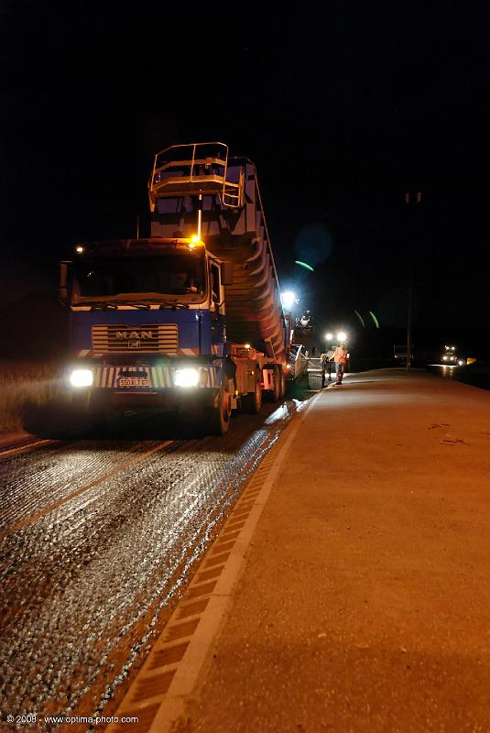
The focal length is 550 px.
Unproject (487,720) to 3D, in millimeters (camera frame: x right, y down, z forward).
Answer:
(1085, 1583, 2477)

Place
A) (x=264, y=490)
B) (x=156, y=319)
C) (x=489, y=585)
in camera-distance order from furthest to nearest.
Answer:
1. (x=156, y=319)
2. (x=264, y=490)
3. (x=489, y=585)

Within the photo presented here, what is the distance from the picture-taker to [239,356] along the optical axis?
1302 cm

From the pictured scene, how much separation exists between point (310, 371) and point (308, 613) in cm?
2126

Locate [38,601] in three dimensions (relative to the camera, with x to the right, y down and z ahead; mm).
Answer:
(-1429, 1629, 3840)

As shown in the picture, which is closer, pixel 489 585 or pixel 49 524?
pixel 489 585

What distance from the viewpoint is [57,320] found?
4916 cm

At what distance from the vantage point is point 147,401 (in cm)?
1027

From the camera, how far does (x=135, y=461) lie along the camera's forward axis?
336 inches

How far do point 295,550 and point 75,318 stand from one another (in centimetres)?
734

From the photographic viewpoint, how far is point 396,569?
13.5 ft

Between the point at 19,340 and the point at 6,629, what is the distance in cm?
4282

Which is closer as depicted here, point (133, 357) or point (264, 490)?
point (264, 490)

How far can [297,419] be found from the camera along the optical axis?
41.9 ft

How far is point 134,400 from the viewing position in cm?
1028

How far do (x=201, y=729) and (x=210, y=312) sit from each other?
8390 mm

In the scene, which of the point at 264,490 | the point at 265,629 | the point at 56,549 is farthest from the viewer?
the point at 264,490

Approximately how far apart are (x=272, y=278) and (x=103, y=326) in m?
5.51

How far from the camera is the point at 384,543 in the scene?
4.68 meters

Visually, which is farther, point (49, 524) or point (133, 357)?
point (133, 357)

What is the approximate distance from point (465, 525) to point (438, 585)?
1.47 metres

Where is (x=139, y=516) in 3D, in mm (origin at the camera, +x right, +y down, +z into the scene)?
(-1096, 1558, 5762)

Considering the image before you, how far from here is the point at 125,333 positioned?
10.2 metres
